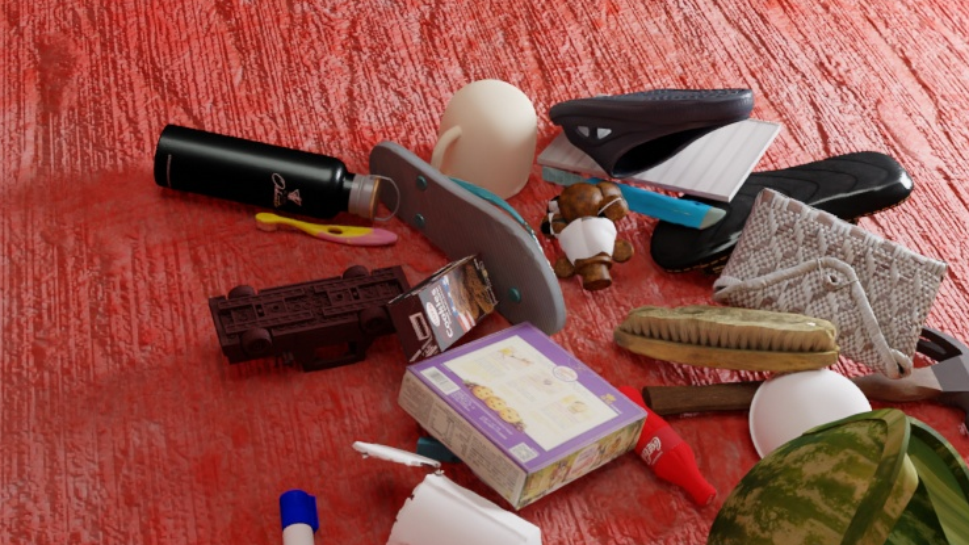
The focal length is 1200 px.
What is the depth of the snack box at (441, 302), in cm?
102.9
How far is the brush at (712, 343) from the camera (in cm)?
105.5
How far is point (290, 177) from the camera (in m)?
1.12
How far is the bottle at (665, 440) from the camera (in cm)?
99.9
